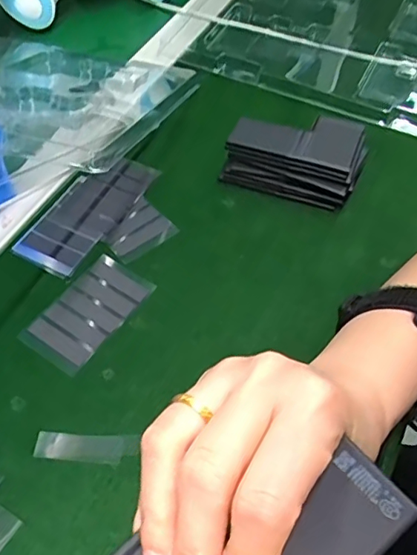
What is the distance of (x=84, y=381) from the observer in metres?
0.340

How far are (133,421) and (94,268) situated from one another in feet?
0.403

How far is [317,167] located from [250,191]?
0.193 ft

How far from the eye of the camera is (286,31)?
2.022 feet

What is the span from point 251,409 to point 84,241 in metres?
0.264

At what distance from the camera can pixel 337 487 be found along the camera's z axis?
0.174m

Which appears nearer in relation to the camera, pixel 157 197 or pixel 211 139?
pixel 157 197

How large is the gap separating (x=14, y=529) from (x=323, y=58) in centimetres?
57.3

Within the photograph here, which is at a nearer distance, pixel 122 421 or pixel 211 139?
pixel 122 421

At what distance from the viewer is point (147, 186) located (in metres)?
0.446

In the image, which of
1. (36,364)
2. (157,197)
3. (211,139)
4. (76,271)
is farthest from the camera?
(211,139)

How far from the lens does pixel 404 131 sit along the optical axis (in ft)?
1.676

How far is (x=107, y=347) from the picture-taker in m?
0.353

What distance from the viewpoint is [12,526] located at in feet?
0.945

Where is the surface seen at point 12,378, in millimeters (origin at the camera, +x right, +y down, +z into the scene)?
(-124, 64, 340)

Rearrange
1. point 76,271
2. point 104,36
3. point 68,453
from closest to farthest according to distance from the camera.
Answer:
point 68,453 < point 76,271 < point 104,36

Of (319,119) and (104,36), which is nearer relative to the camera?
(319,119)

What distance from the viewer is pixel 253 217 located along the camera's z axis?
1.402 feet

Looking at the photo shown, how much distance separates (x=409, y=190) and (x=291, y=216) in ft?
0.353

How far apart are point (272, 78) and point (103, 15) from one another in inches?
9.37

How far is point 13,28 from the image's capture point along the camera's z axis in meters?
0.598

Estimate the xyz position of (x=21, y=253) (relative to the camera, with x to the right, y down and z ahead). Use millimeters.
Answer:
(-138, -18, 401)

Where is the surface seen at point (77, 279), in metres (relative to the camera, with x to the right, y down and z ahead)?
(-0.094, 0.002, 0.387)
